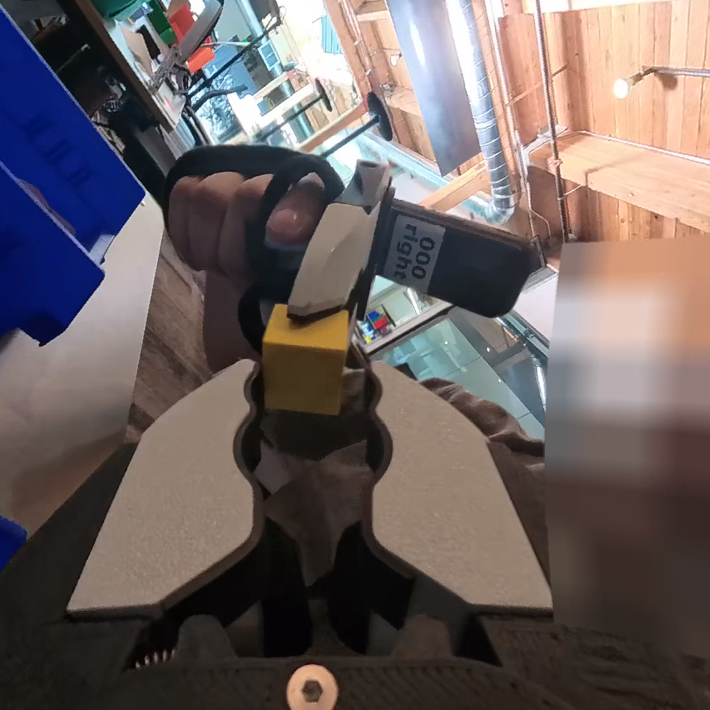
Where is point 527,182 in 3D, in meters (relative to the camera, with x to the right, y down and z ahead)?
(1.573, -1.562, 4.404)

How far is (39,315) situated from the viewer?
0.264m

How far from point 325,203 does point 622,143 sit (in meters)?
4.485

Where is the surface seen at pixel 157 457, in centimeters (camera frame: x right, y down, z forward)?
(-4.2, 2.2, 8.4)

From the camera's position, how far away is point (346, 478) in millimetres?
419

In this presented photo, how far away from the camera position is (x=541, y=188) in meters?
4.537

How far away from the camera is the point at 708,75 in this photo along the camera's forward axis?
9.607 ft

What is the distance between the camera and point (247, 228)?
205 millimetres

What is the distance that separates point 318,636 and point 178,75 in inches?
105.72

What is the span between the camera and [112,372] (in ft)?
1.254

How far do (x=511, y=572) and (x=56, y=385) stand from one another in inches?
13.73

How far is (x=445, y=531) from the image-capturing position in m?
0.072

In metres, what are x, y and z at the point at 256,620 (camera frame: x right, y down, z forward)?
(-0.076, 0.204, 0.301)

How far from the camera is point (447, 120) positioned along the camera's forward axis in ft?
14.366

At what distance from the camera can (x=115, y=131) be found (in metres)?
1.787
